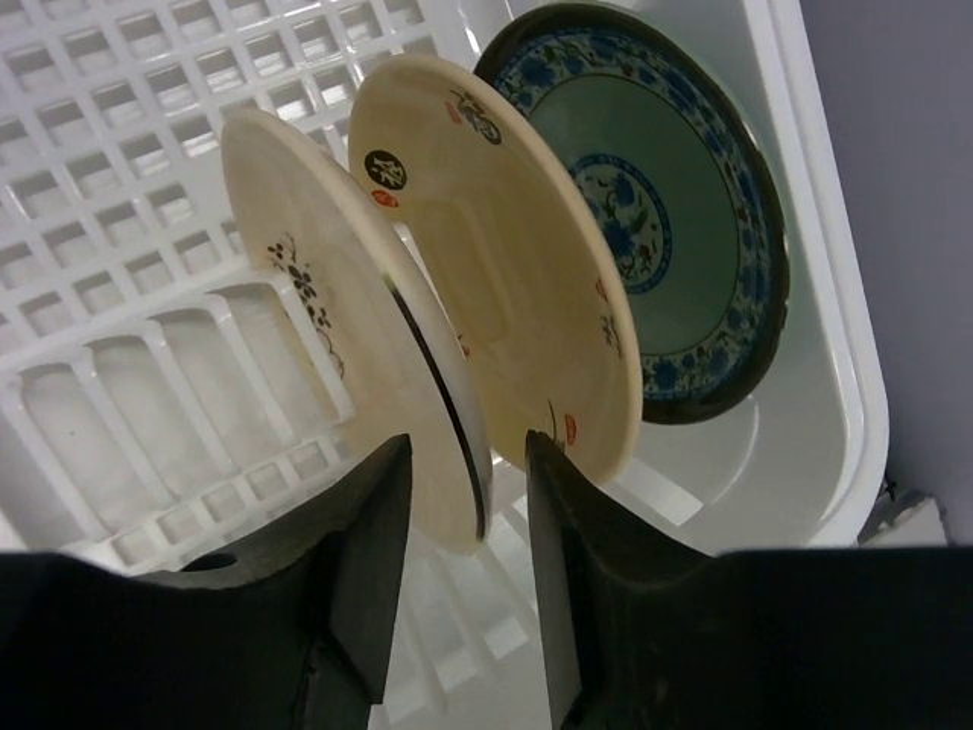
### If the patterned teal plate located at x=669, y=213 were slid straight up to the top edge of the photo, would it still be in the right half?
Yes.

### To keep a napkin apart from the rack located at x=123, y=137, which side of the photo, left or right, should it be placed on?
Right.

